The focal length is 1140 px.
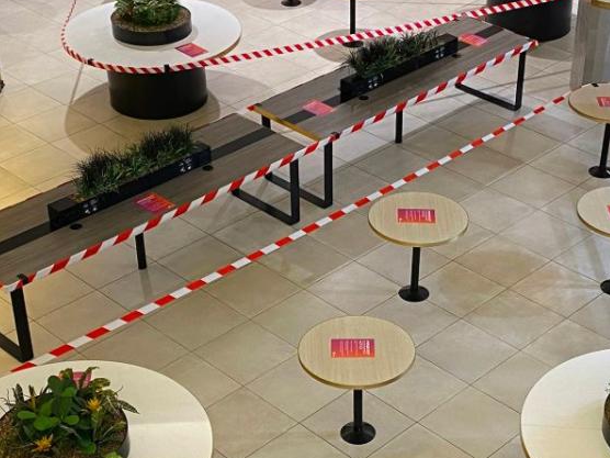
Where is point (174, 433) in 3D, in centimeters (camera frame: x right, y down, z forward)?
(-72, 113, 630)

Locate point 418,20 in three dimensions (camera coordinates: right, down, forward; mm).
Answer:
(1350, -2474, 13581)

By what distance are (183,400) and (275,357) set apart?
67.1 inches

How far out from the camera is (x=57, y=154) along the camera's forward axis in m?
10.9

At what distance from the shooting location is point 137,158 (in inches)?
348

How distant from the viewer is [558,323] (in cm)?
847

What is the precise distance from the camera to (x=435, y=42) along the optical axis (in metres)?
10.8

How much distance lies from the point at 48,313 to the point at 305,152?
2379 mm

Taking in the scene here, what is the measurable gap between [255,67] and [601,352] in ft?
21.5

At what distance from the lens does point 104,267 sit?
9.21 m

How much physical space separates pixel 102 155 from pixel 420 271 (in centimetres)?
264

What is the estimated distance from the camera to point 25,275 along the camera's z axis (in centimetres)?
786

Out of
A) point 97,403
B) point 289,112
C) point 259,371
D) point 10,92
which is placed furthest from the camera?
point 10,92

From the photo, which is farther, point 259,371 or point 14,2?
point 14,2

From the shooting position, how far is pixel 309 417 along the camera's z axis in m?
7.64

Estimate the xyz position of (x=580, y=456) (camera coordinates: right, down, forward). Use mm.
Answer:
(1494, 1230, 6065)

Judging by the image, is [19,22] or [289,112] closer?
[289,112]

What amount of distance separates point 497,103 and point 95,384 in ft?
21.5

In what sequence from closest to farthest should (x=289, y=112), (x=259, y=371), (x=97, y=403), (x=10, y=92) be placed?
(x=97, y=403)
(x=259, y=371)
(x=289, y=112)
(x=10, y=92)

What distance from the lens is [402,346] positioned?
6.99 metres

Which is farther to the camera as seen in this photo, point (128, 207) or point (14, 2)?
point (14, 2)

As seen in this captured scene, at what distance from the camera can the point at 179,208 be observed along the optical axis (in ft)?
28.3

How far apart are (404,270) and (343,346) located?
7.17ft
